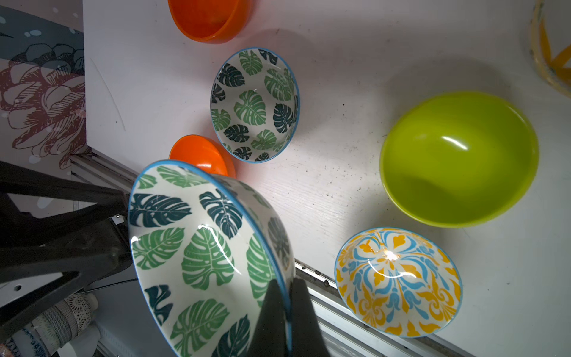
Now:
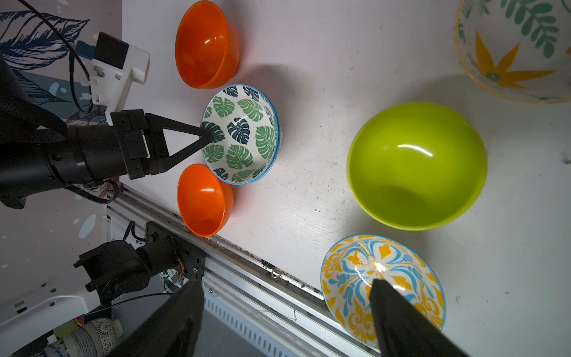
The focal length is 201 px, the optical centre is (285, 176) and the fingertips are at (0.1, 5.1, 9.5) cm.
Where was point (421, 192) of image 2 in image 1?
[449, 187]
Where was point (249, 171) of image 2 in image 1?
[260, 148]
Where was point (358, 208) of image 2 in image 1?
[376, 197]
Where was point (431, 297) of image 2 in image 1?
[445, 289]
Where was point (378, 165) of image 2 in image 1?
[409, 155]
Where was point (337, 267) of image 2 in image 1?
[350, 255]
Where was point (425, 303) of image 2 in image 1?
[437, 292]
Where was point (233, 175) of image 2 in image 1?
[243, 152]
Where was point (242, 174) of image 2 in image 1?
[252, 151]
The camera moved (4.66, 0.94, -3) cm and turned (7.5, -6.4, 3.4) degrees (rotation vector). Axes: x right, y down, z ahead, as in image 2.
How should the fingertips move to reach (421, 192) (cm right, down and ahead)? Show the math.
Same point in image 1: (449, 187)
Lens distortion: small
Corrected for the turn = (449, 187) rotated by (-7.5, 6.4, -3.4) degrees = (494, 205)
Shift in x = 494 - 421 = 73 px
Pixels from centre = 494 - 285 = 209 px
Depth = (focal length * move right - pixels from centre * move ahead) / shift = (201 * 4.66 - 209 * (-3)) / 73 = (936.66 - (-627)) / 73 = 1563.66 / 73 = 21.4 cm
Right of the camera: about 14.5 cm
Down from the camera: about 1.5 cm
Offset = (right, down, depth) - fingertips = (14.5, 1.5, 21.4) - (0.1, 5.1, 9.5) = (14.4, -3.6, 11.9) cm
If I closed now, would that point be between the fingertips? no
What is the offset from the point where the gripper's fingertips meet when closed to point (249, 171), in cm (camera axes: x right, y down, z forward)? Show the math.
Same point in image 1: (260, 148)
Lens distortion: small
Corrected for the turn = (260, 148) rotated by (-7.5, 6.4, -3.4) degrees = (282, 175)
Shift in x = 282 - 249 = 33 px
Pixels from centre = 282 - 285 = -3 px
Depth = (focal length * move right - pixels from centre * move ahead) / shift = (201 * 4.66 - (-3) * (-3)) / 33 = (936.66 - 9) / 33 = 927.66 / 33 = 28.1 cm
Right of the camera = (x - centre x) * depth / focal length = (249 - 285) * 28.1 / 201 = -5.0 cm
Down from the camera = (y - centre y) * depth / focal length = (171 - 176) * 28.1 / 201 = -0.7 cm
Offset = (right, down, depth) - fingertips = (-5.0, -0.7, 28.1) - (0.1, 5.1, 9.5) = (-5.1, -5.8, 18.6) cm
If I closed now, would that point be between the fingertips? no
